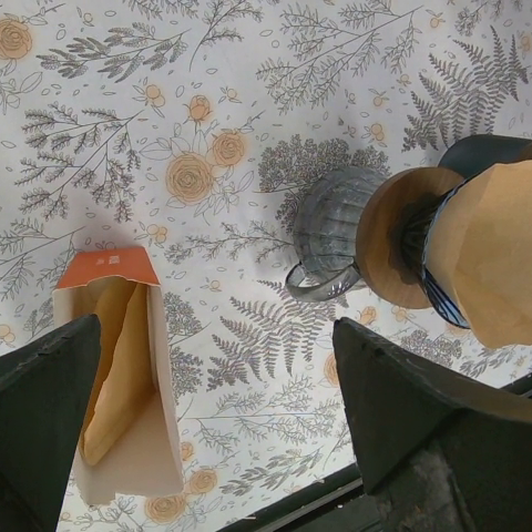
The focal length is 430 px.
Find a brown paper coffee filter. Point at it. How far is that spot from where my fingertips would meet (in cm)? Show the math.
Where the fingertips would meet: at (214, 326), depth ≈ 14.9 cm
Brown paper coffee filter: at (500, 249), depth ≈ 23.1 cm
Ahead = object depth - fingertip depth = 23.1 - 14.9 = 8.2 cm
Right of the fingertips ≈ 15.3 cm
Down from the fingertips ≈ -3.0 cm
Straight-line distance = √(ahead² + right² + down²) = √(8.2² + 15.3² + (-3.0)²) = 17.6 cm
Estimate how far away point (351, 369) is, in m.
0.128
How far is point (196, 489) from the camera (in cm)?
41.2
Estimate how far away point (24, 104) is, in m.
0.313
